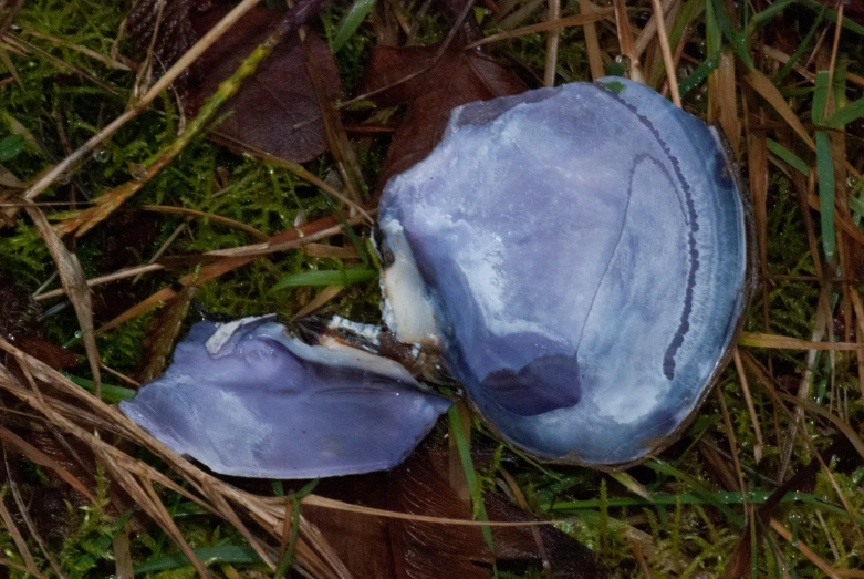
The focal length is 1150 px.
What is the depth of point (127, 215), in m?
0.153
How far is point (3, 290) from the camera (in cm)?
15.1
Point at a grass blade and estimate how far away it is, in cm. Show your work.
Location: (825, 192)
Edges: (822, 131), (830, 260)
Apparent size = √((830 − 822)² + (260 − 131)²) = 129 px
True size ≈ 1.7 cm
Depth = focal length × true size ÷ apparent size = 1150 × 1.7 ÷ 129 = 15.2 cm
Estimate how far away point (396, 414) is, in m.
0.147
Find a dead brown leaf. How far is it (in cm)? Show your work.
Location: (432, 93)
Edges: (381, 175), (491, 60)
Apparent size = √((491 − 381)² + (175 − 60)²) = 159 px
True size ≈ 2.1 cm
Depth = focal length × true size ÷ apparent size = 1150 × 2.1 ÷ 159 = 15.2 cm
